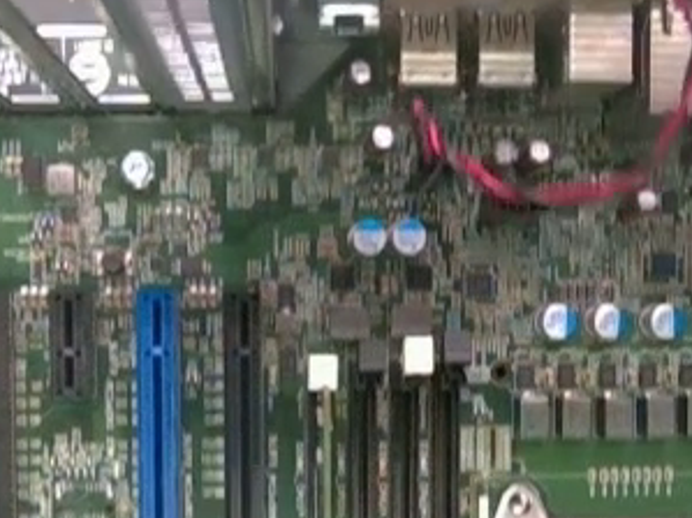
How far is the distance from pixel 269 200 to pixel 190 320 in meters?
0.035

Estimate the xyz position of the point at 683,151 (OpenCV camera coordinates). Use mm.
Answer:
(83, -26, 231)

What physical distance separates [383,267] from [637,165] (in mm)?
69

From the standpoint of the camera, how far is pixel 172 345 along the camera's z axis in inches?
8.39

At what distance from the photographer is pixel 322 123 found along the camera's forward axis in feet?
0.749

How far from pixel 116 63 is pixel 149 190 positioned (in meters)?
0.047

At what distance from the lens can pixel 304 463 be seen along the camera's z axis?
22.1 centimetres

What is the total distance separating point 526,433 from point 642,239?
0.057 m

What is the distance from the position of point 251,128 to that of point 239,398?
66 millimetres

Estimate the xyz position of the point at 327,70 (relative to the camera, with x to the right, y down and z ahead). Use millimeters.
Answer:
(-5, -46, 228)

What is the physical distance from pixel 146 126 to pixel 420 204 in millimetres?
70

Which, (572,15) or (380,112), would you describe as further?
(380,112)

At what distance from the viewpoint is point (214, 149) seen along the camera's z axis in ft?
0.742

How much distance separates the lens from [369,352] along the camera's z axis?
0.205 metres

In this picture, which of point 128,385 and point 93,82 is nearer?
point 93,82

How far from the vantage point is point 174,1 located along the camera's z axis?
0.148m

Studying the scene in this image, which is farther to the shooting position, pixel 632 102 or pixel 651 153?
pixel 651 153

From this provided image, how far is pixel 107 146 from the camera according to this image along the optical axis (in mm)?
224

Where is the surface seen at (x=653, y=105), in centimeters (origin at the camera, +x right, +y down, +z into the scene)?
(6.6, -3.3, 20.3)

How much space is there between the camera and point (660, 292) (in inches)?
9.09

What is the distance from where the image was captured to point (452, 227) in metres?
0.228
